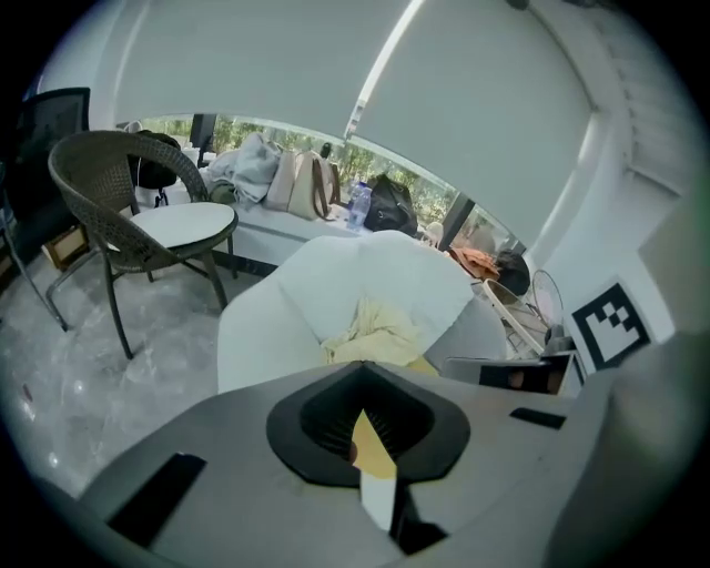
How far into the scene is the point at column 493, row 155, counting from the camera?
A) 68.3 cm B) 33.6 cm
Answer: A
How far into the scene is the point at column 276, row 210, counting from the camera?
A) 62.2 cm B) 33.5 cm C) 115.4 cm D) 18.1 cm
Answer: A
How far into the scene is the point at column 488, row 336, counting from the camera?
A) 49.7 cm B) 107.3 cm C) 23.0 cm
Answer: A
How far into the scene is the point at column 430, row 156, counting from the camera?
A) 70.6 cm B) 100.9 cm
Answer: A
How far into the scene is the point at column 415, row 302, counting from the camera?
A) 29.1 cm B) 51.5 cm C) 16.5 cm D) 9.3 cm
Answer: B
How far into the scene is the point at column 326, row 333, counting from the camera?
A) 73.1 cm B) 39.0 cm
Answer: B
